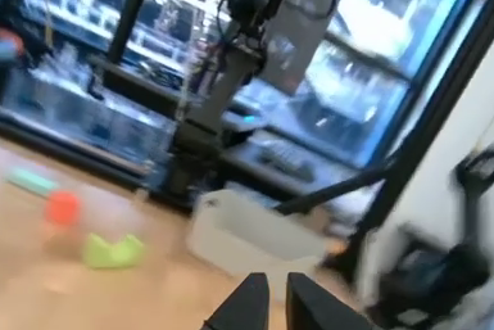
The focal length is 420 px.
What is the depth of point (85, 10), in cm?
311.4
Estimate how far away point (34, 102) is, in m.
3.159
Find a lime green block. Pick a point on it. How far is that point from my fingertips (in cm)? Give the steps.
Where the fingertips would meet: pixel (276, 293), depth: about 11.0 cm
Lime green block: pixel (103, 254), depth: about 47.4 cm
Forward = object depth - fingertip depth = 47.4 - 11.0 = 36.4 cm
Right of the fingertips: about -16.4 cm
Down from the fingertips: about 2.0 cm
Straight-line distance = sqrt(forward^2 + right^2 + down^2) = sqrt(36.4^2 + (-16.4)^2 + 2.0^2) = 40.0 cm
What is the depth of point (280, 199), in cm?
112.7
